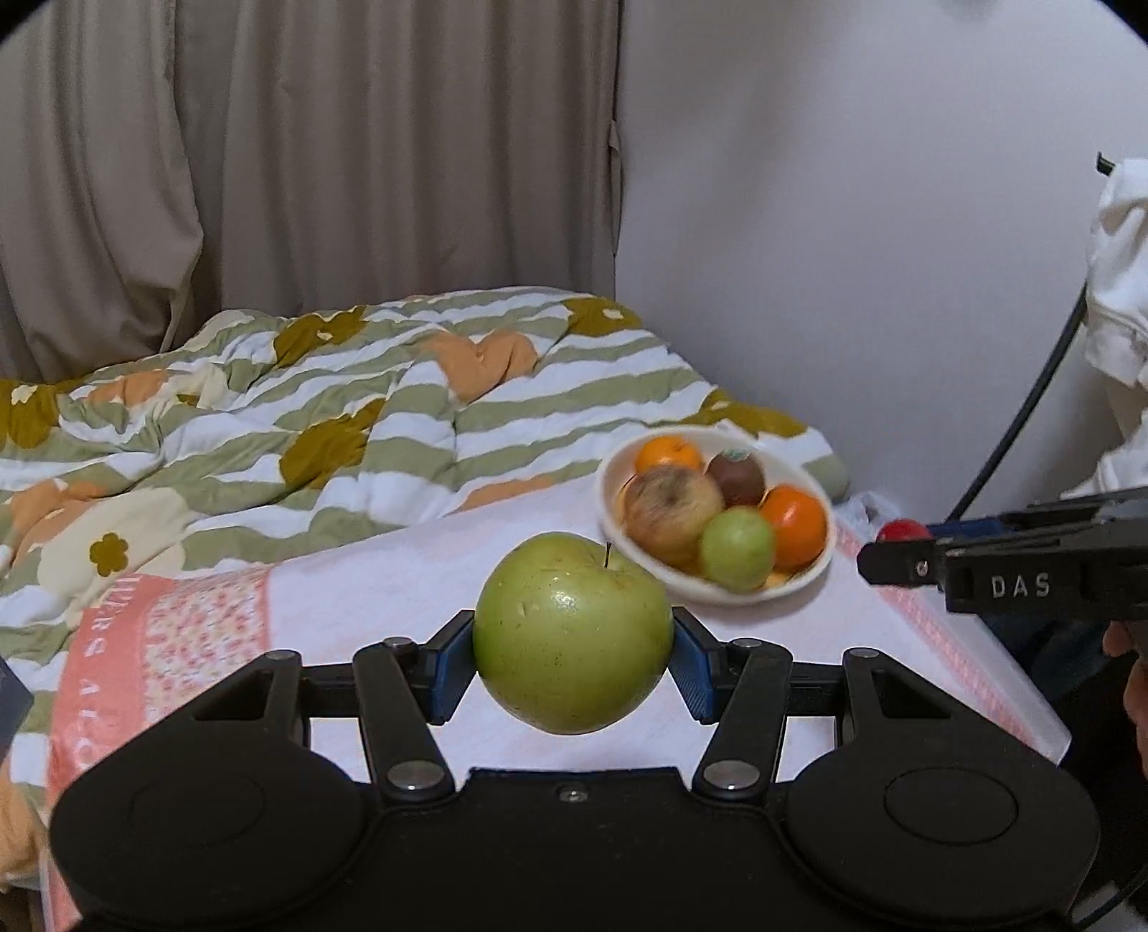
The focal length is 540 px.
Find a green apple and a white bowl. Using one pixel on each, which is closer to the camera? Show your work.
Green apple: at (739, 542), depth ≈ 32.3 cm
White bowl: at (608, 490), depth ≈ 42.2 cm
Compare the depths: 32.3 < 42.2
Closer to the camera: green apple
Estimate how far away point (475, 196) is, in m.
1.249
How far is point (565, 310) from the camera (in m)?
1.155
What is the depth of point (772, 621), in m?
0.363
